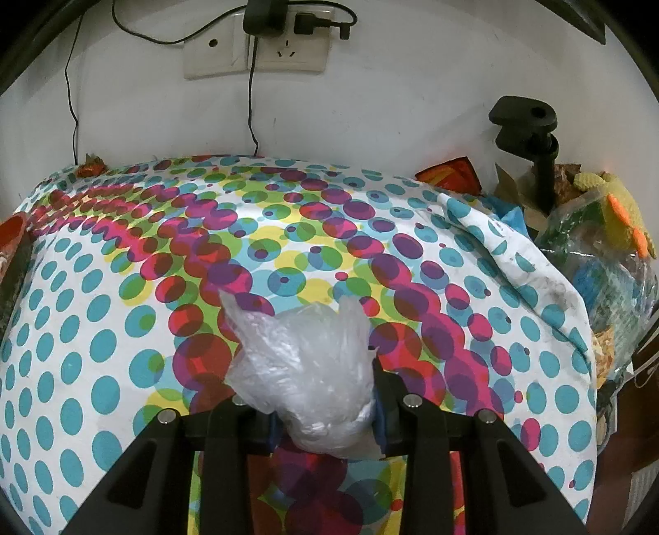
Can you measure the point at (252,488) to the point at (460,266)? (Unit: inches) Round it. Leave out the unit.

8

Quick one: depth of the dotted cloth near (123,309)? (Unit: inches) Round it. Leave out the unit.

5

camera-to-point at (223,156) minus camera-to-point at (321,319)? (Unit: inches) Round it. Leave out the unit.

8

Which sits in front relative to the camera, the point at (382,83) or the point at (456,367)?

point at (456,367)

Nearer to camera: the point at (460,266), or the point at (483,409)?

point at (483,409)

